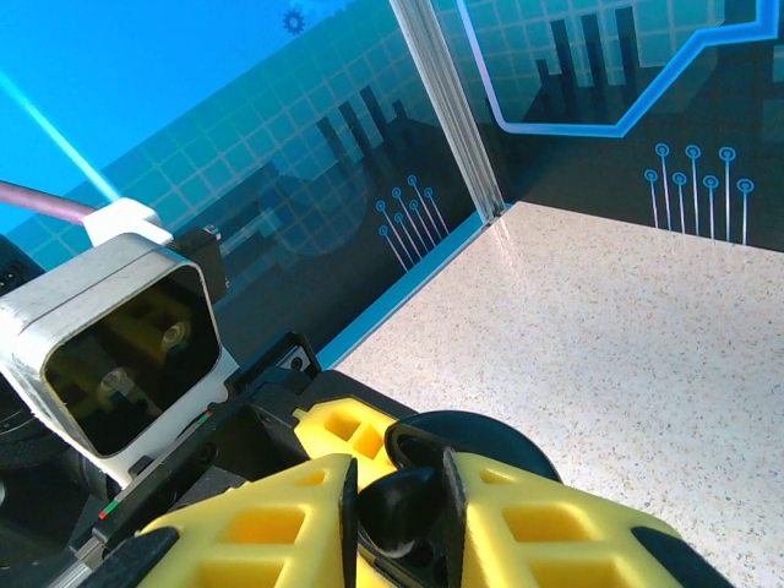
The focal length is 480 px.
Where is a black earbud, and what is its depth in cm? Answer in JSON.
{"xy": [398, 506], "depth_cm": 8.9}
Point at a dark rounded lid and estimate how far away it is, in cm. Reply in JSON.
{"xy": [485, 442], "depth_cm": 11.1}
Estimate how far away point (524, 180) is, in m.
0.829
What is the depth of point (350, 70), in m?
0.717
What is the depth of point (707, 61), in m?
0.488
